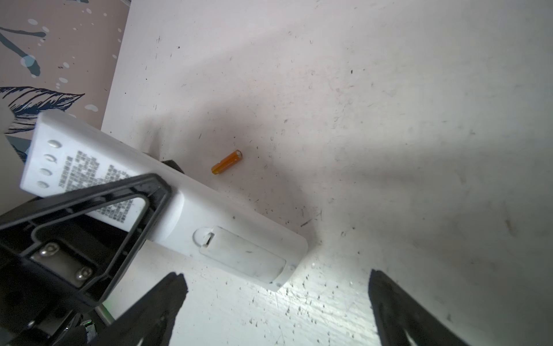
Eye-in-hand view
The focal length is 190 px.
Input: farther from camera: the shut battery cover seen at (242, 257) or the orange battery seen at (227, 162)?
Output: orange battery
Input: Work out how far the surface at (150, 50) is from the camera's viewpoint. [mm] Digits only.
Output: 419
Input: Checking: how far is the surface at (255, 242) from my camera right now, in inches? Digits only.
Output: 5.3
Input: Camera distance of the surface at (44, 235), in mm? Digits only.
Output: 105
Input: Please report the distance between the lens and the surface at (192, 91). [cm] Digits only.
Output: 30.2
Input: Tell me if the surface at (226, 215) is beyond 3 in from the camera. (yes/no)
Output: Yes.
